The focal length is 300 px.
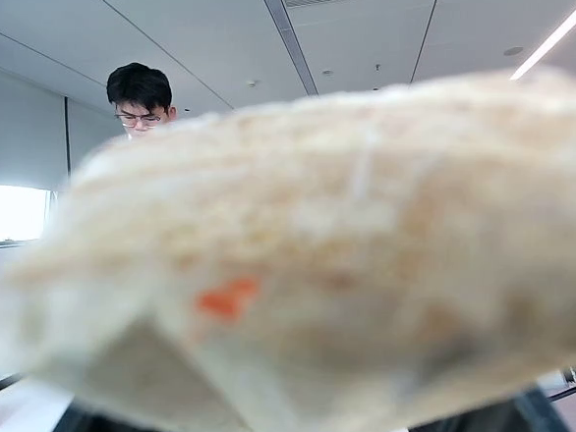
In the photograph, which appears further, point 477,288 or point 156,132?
point 156,132

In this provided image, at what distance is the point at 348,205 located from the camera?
1.81 inches

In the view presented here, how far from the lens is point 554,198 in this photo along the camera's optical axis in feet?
0.140

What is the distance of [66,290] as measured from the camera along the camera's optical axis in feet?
0.154

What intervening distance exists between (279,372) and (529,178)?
0.048m

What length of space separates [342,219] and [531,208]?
27mm

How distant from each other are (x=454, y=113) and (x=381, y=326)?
0.131 feet

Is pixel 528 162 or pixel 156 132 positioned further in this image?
pixel 156 132

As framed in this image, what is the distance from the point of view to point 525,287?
42 mm

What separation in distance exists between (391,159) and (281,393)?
0.041 m

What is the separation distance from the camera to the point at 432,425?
5.8cm

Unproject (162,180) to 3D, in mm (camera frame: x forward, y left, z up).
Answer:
(56, 23, 6)

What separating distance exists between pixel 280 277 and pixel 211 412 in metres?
0.029

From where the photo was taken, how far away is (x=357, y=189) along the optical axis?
47 millimetres

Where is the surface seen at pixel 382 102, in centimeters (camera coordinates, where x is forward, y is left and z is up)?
(5.9, -1.8, 2.2)

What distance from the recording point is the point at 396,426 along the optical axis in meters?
0.053

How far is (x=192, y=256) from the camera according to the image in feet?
0.150

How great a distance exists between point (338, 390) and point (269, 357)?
0.013 metres

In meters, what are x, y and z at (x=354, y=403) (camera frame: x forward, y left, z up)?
(0.047, -0.011, -0.031)

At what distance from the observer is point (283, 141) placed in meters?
0.056
